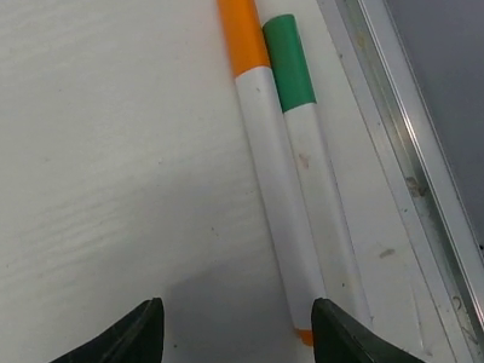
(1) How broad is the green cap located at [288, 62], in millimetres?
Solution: 12 millimetres.
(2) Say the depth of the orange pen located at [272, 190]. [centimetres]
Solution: 16.1 centimetres.
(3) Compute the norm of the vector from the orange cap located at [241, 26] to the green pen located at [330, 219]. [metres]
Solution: 0.071 metres.
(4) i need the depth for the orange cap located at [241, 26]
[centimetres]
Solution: 15.5 centimetres.
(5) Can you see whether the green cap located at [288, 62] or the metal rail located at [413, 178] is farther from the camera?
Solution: The metal rail.
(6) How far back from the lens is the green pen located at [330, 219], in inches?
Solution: 6.4 inches.
